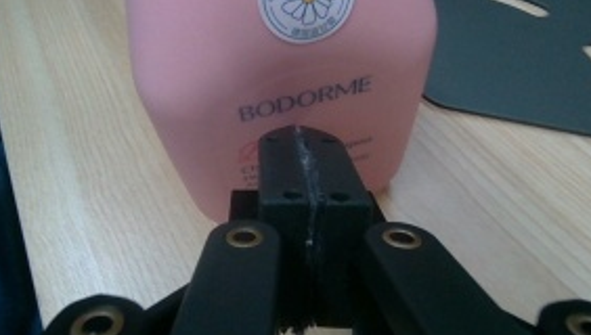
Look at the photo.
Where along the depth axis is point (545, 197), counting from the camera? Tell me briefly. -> Depth: 15.0 cm.
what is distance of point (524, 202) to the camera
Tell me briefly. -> Roughly 15.0 cm from the viewpoint.
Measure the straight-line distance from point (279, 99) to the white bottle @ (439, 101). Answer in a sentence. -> I can't find the white bottle in this picture.
